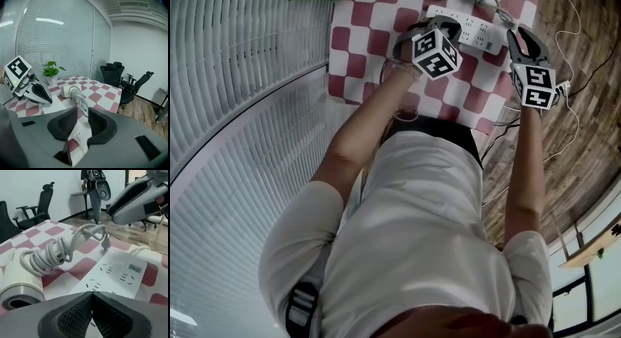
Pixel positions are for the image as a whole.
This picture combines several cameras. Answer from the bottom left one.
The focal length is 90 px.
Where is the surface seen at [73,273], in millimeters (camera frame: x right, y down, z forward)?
(-24, 46, 212)

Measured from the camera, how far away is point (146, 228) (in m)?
1.89

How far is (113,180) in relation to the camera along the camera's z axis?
234.4 centimetres

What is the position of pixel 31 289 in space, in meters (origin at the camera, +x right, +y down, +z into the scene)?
(-0.083, 0.057, 0.136)

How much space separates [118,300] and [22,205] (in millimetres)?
2408

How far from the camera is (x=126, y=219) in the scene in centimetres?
14.1

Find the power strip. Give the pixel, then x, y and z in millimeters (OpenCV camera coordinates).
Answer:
[118,273], at (63, 37, 163)

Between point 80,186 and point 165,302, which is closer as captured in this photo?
point 165,302

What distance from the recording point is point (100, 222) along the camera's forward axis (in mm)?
2427

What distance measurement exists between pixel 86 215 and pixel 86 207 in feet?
0.93

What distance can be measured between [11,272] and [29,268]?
0.03 meters

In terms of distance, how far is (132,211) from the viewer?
4.91 inches

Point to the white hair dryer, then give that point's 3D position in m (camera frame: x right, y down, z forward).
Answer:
(20,281), at (-0.098, 0.044, 0.130)

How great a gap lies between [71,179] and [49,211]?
1.17 m

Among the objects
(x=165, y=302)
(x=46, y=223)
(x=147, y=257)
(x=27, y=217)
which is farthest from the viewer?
(x=27, y=217)

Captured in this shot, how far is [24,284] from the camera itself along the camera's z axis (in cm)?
13.1

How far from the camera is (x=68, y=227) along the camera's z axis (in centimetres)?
40.7

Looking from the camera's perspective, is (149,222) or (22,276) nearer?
(22,276)

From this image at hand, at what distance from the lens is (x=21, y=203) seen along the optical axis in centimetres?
167.6
